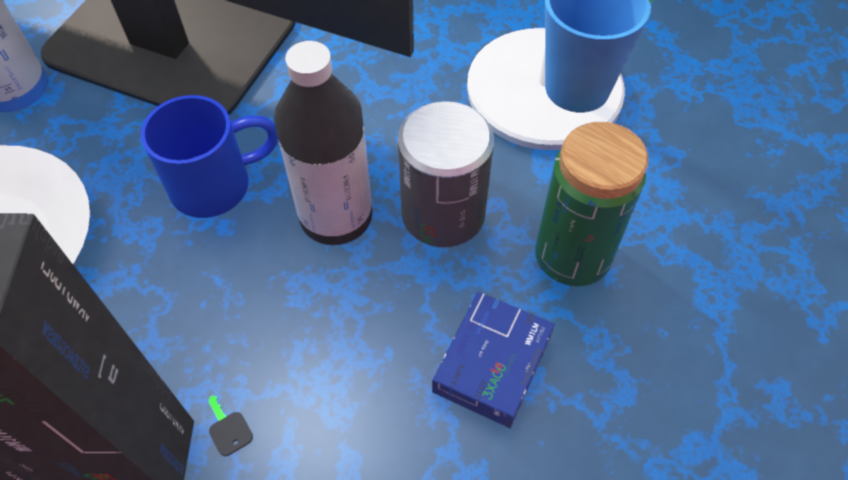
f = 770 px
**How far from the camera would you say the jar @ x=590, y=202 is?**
approx. 54.1 cm

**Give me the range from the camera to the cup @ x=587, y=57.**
approx. 52.9 cm

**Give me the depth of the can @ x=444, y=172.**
approx. 57.4 cm

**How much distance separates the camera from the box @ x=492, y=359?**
approx. 58.2 cm

